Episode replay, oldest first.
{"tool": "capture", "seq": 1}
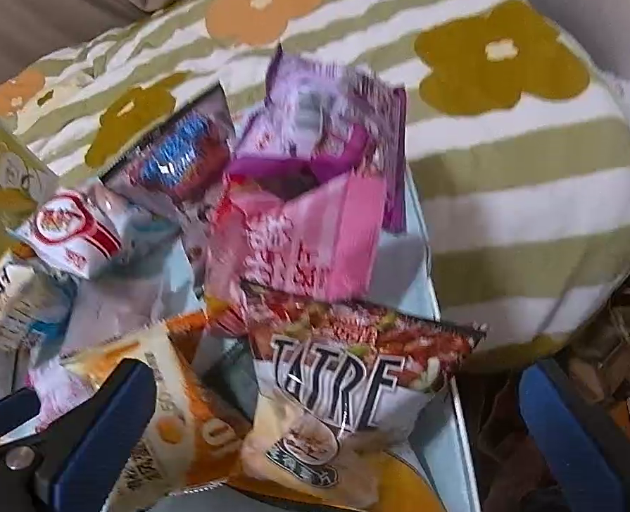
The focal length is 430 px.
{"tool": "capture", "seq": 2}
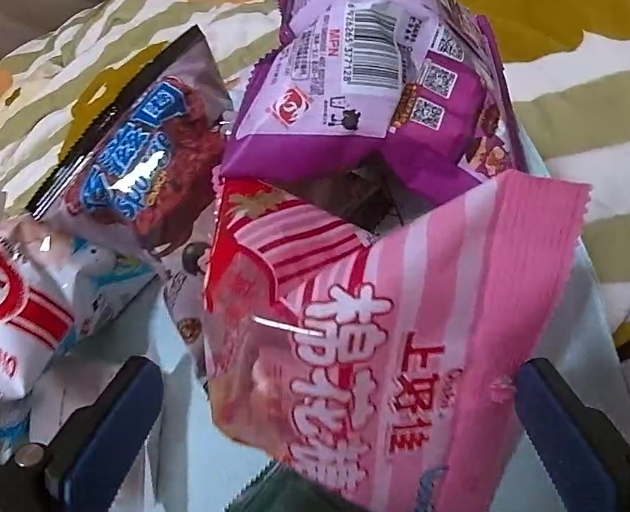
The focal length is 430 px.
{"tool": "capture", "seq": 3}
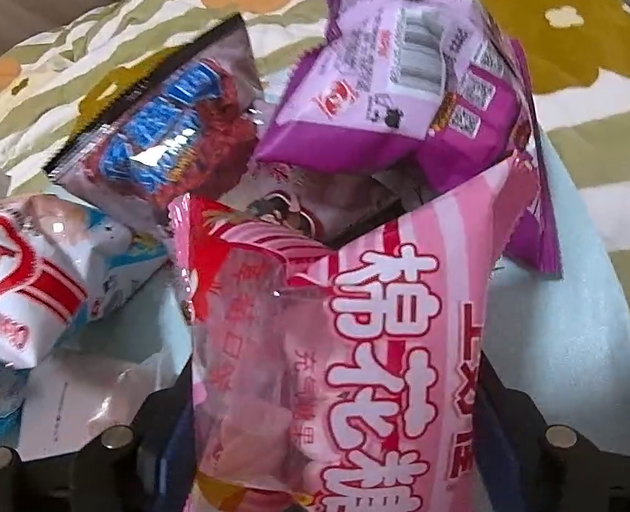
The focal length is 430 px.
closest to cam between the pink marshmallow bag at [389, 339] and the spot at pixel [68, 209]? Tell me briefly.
Pretty sure it's the pink marshmallow bag at [389, 339].
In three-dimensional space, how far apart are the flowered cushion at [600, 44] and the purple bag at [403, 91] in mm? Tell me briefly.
They're about 450 millimetres apart.
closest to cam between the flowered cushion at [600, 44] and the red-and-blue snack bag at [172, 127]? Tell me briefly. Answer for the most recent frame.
The closer one is the red-and-blue snack bag.
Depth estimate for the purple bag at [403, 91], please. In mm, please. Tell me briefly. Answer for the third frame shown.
Roughly 139 millimetres.
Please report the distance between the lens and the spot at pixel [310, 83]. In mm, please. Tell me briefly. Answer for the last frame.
Around 146 millimetres.
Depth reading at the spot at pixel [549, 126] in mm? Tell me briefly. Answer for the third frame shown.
It's 394 millimetres away.
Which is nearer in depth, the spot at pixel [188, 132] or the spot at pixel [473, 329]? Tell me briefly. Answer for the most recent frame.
the spot at pixel [473, 329]
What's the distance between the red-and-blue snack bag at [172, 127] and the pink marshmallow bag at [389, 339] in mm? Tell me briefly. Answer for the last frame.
Estimated: 118 millimetres.
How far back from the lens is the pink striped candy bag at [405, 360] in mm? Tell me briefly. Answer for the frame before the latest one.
Somewhere near 103 millimetres.
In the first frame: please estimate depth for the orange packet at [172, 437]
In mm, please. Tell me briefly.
Estimated at 195 millimetres.
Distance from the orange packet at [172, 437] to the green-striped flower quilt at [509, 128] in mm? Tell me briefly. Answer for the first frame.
That's roughly 522 millimetres.
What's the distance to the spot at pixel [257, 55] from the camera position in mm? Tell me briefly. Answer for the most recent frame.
Somewhere near 590 millimetres.
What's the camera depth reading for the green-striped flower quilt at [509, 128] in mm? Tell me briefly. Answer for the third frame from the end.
Its depth is about 512 millimetres.
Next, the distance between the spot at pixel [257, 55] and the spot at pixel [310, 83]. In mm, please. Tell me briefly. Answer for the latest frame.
Close to 510 millimetres.
